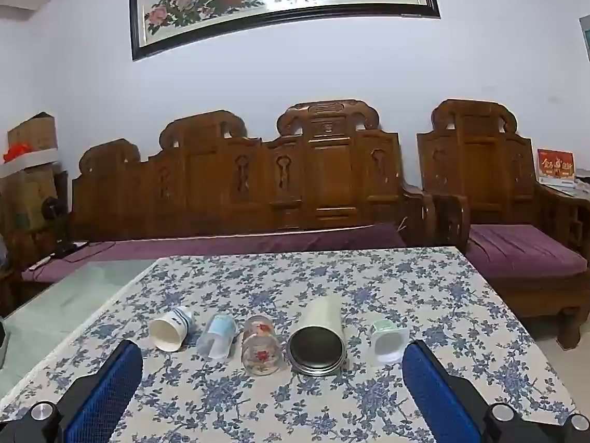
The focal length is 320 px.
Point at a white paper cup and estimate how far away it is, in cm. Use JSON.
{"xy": [168, 330], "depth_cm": 56.1}
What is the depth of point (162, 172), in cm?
176.5
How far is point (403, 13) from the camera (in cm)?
122.4
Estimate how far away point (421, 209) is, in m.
1.022
